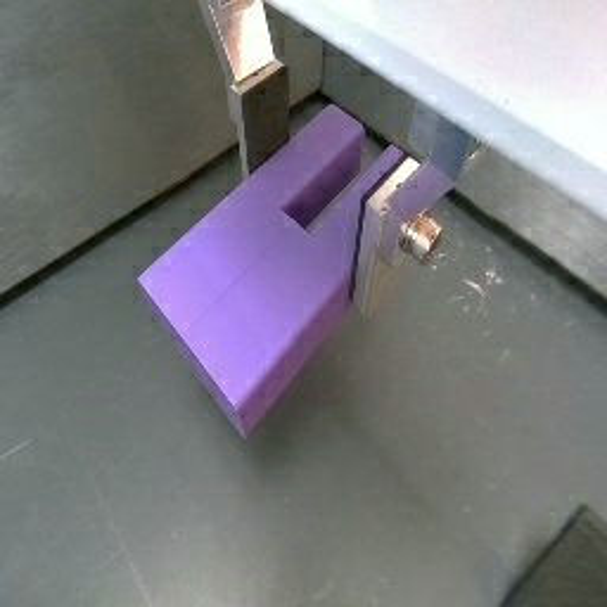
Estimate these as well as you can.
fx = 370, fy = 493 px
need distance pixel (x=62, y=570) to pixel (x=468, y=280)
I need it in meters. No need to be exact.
0.23 m
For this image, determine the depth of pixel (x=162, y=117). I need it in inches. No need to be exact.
10 in
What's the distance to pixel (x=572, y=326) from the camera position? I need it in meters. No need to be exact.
0.21 m
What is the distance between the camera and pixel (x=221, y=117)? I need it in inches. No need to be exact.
10 in
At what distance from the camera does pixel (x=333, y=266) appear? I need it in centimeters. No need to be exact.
12 cm
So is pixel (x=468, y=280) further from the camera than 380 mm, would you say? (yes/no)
No
